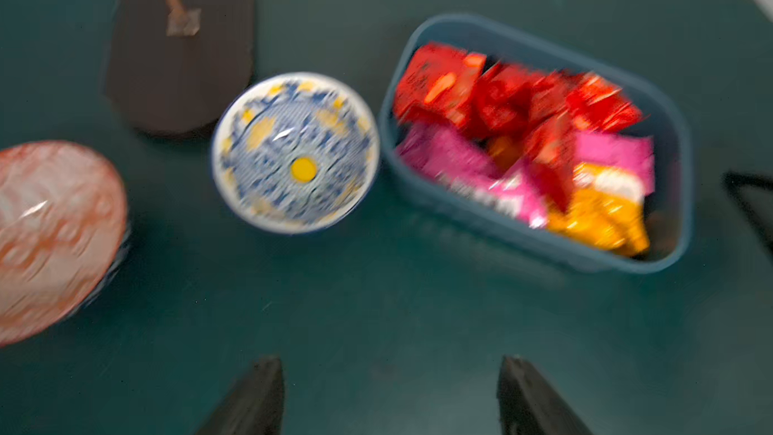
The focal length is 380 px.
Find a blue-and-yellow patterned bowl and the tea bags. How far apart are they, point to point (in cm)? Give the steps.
Blue-and-yellow patterned bowl: at (296, 150), depth ≈ 31.3 cm
Tea bags: at (516, 133), depth ≈ 32.5 cm
Gap in the image plane ≈ 18.8 cm
Depth gap = 32.5 - 31.3 = 1.2 cm
Distance = sqrt(gap in the image plane^2 + depth gap^2) = sqrt(18.8^2 + 1.2^2) = 18.8 cm
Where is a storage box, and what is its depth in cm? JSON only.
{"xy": [471, 214], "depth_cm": 28.5}
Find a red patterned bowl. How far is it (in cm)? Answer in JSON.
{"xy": [10, 245], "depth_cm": 25.7}
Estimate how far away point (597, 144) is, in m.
0.320
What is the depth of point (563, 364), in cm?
29.6
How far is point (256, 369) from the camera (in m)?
0.091
